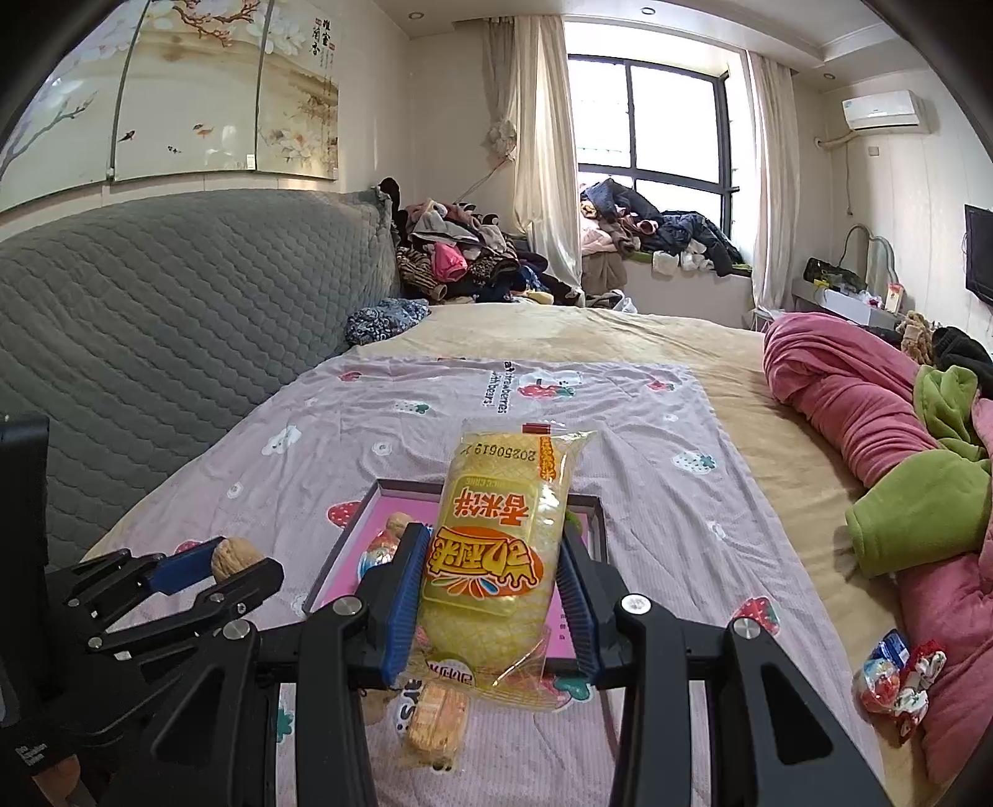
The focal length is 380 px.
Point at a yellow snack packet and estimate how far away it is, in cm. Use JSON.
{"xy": [488, 584], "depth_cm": 9.6}
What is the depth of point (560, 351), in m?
1.056
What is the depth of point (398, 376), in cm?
87.7
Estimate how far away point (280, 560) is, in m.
0.411
